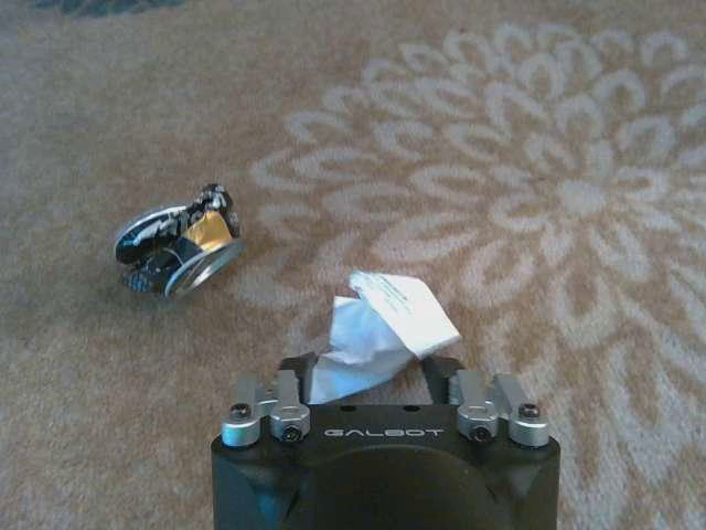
Depth reading at the trash located at (381,325)? Reply in plain English.
The trash located at (381,325) sits about 20.7 centimetres away.
How far would I have to move to get from the trash located at (381,325) to the small dark scrap located at (178,244) in a straight line? Reply in plain English.
Straight line: 11.1 centimetres.
am i right that point (479,61) is further from camera than the small dark scrap located at (178,244)
Return a boolean.
True
what is distance of point (543,279) to the camera
Reply in plain English.
About 25.3 centimetres.
How far from point (76,414) is point (543,279)? Reply in plain English.
It comes to 27.0 centimetres.
Which is at a greater distance from the camera, point (173,337) or point (375,156)? Reply in plain English.
Point (375,156) is further away.
how about point (553,304), is it farther than 40 centimetres from the camera
Return a boolean.
False
Along the viewing direction, how far away is point (76,414)? Reply in plain English.
22.8 centimetres from the camera.
